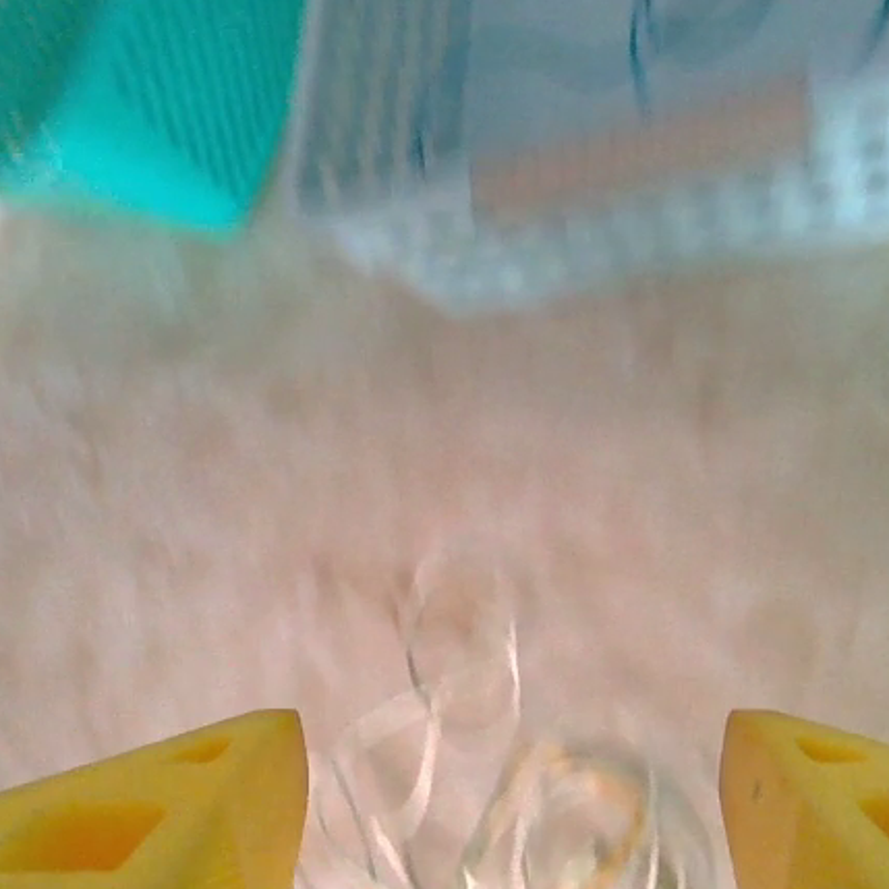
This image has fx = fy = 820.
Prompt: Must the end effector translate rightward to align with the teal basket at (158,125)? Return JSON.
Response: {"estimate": false}

